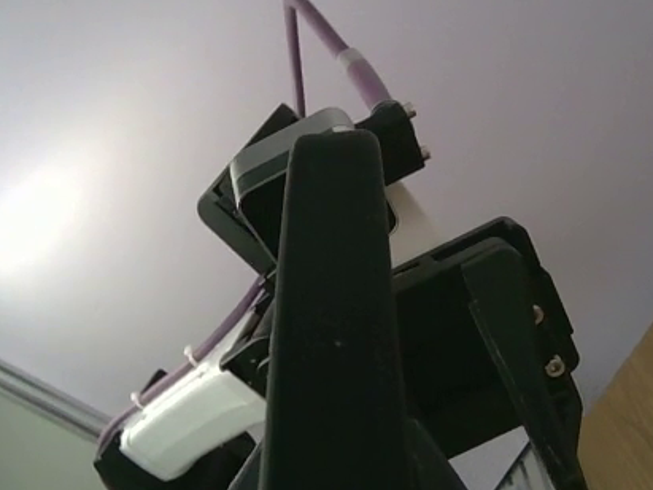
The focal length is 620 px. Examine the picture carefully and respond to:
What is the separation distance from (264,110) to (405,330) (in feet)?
1.935

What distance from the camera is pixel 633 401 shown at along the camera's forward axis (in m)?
0.668

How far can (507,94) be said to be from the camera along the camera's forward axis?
723mm

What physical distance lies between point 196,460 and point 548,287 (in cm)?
36.8

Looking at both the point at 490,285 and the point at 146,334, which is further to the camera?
the point at 146,334

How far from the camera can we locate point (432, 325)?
0.696 feet

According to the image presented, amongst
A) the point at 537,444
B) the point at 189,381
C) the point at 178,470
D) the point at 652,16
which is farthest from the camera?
the point at 652,16

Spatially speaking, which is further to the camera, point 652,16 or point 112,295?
point 112,295

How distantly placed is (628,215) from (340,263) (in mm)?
756

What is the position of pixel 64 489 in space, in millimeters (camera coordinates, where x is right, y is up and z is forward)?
(-390, -363, 931)

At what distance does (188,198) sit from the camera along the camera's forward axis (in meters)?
0.798

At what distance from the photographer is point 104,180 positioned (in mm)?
806

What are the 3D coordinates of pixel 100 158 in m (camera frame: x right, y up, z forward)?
(-0.288, 0.111, 0.798)

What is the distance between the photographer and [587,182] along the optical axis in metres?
0.736

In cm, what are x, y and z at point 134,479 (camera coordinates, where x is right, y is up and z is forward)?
(-15.3, -18.7, 49.9)

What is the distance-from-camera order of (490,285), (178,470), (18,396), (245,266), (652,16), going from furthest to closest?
(18,396), (245,266), (652,16), (178,470), (490,285)

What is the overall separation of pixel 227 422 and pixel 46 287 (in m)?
0.526

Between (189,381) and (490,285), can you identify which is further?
(189,381)

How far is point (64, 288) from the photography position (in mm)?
850

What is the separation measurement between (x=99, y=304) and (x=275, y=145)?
0.728 meters

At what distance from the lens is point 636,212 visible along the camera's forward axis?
0.737 m

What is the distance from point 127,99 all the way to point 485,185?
0.453m

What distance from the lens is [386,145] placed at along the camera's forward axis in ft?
0.621
